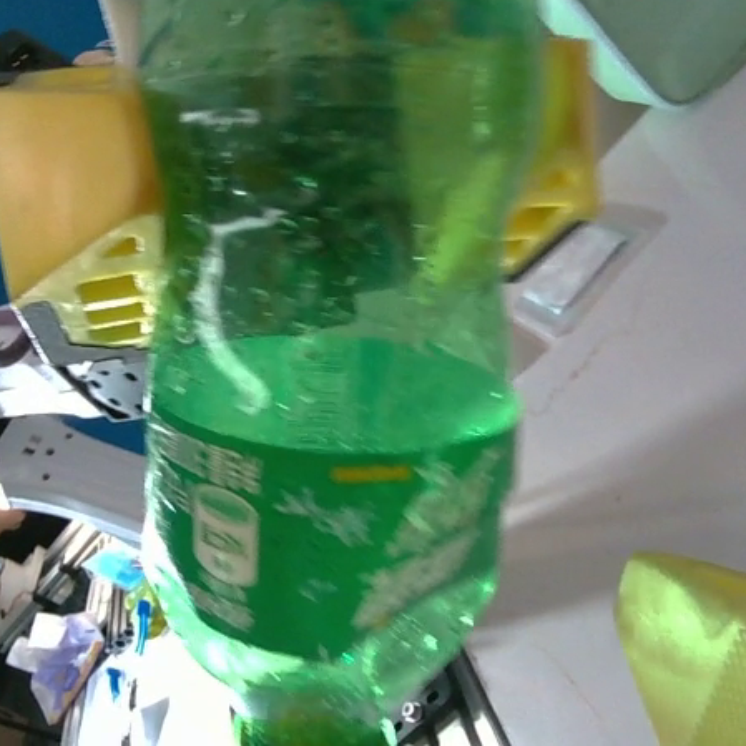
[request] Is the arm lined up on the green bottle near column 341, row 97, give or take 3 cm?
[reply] no
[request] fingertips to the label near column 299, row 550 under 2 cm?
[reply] yes
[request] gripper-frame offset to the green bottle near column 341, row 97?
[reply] right by 0.6 cm / up by 6.4 cm / forward by 1.7 cm
